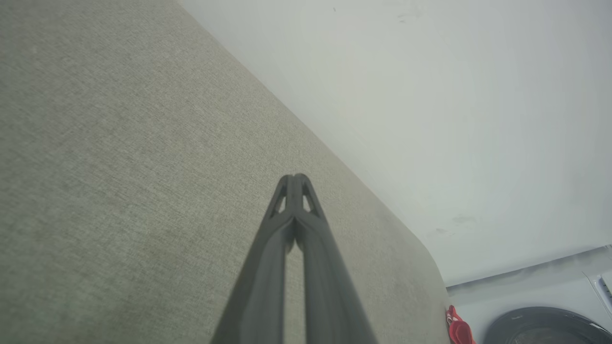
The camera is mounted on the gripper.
What's the depth to point x=459, y=210, in cm? Reply in plain English.
I'd say 81.5 centimetres.

What distance is point x=189, y=86 from the camera at, in cm? Reply in plain English.
Estimated at 25.7 centimetres.

Out of point x=522, y=89 and point x=450, y=271, which is closer in? Reply in plain English.
Point x=522, y=89 is in front.

